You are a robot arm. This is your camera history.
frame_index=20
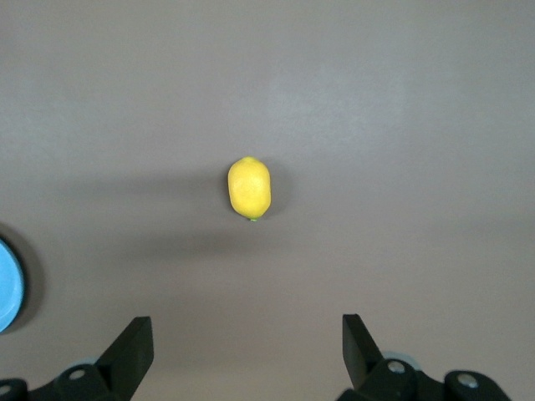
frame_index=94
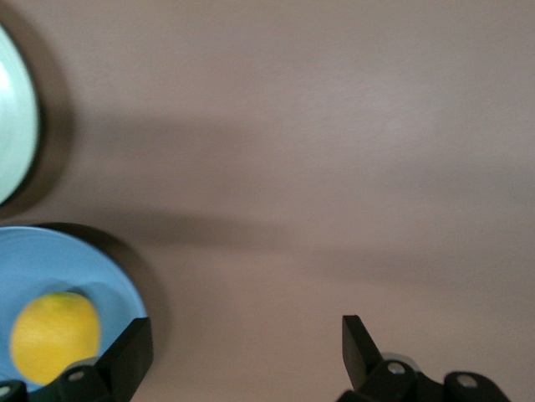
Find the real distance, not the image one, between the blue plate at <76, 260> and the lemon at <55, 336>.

65 millimeters.

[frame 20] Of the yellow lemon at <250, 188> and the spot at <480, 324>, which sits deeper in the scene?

The spot at <480, 324>.

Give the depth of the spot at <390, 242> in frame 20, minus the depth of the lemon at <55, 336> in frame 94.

230 millimeters.

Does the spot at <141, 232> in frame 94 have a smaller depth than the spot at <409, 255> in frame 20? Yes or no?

Yes.

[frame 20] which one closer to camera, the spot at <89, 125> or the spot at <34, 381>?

The spot at <89, 125>.

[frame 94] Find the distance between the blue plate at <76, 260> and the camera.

297 millimeters.

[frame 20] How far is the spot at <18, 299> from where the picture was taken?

497 millimeters.

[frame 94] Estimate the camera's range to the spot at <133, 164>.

288 millimeters.

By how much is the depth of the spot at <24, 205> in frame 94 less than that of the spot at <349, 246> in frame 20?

206 millimeters.

